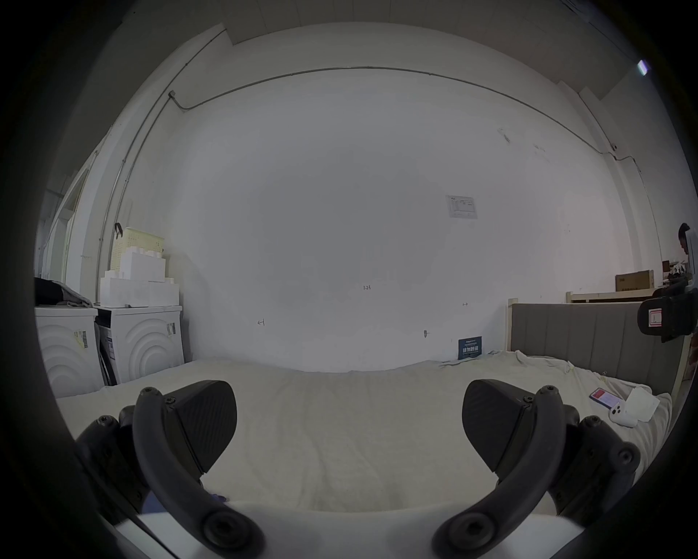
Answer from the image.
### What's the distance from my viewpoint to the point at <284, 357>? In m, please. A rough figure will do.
The depth is 1.14 meters.

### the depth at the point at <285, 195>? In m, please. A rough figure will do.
I'd say 1.23 meters.

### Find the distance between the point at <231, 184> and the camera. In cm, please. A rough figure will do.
I'd say 125 centimeters.

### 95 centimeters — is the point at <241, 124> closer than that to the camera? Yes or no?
No.

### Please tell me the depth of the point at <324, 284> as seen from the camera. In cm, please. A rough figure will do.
About 117 centimeters from the camera.

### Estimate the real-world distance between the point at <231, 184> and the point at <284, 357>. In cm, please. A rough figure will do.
My estimate is 127 centimeters.

